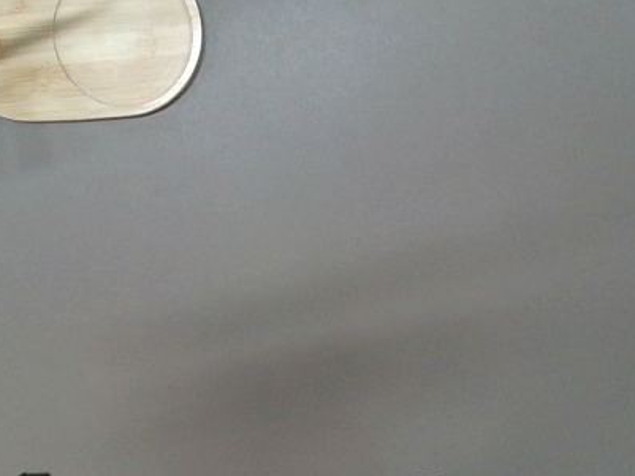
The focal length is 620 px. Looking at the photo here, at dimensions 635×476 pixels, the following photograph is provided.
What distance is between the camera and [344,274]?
555 mm

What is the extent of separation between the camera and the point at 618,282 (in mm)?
564

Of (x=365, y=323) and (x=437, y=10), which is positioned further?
(x=365, y=323)

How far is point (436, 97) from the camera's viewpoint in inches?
21.08

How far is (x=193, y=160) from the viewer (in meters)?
0.54

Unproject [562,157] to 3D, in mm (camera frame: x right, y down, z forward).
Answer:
(211, -69, 546)

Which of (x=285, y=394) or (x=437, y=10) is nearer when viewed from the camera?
(x=437, y=10)

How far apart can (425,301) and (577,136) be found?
0.629 ft

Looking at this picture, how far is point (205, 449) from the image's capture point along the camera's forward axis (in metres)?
0.57

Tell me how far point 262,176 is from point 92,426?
0.948ft

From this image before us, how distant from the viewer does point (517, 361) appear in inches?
22.48

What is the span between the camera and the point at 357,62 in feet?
1.74

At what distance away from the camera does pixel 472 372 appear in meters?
0.57

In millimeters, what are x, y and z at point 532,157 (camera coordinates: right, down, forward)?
(185, -69, 545)

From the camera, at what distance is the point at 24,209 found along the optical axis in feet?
1.76

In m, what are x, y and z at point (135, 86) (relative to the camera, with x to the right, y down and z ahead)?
(-0.156, -0.130, 0.519)

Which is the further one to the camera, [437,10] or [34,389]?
[34,389]

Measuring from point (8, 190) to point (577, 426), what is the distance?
22.27 inches

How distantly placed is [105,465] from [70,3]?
42.5 cm

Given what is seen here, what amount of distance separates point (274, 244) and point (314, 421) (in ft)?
0.57

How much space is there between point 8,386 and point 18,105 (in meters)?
0.26
